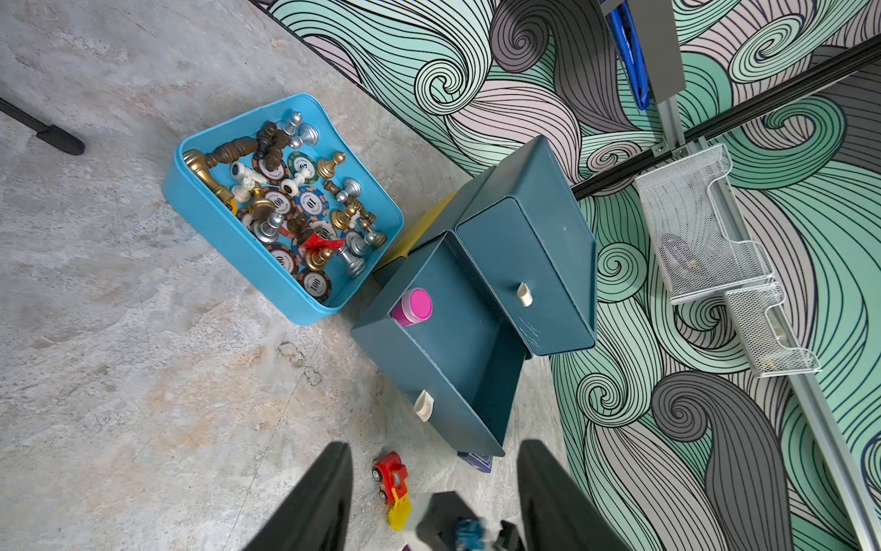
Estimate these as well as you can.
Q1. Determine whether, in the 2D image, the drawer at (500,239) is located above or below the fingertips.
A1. above

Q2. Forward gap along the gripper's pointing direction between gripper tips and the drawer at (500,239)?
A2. around 0.233 m

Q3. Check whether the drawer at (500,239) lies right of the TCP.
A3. yes

